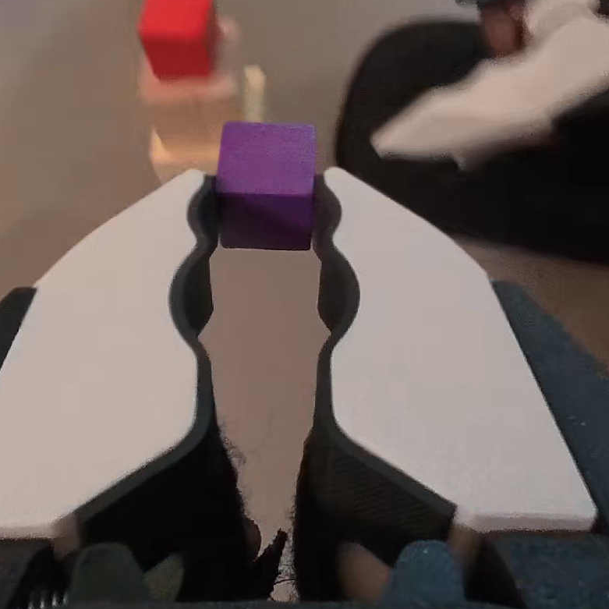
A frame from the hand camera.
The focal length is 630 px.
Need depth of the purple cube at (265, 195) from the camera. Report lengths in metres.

0.123 m

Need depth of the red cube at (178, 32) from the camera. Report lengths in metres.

0.218 m

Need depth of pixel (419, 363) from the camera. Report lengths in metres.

0.084 m

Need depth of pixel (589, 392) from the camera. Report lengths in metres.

0.081 m

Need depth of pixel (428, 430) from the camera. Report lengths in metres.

0.076 m

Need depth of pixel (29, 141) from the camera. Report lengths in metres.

0.342 m

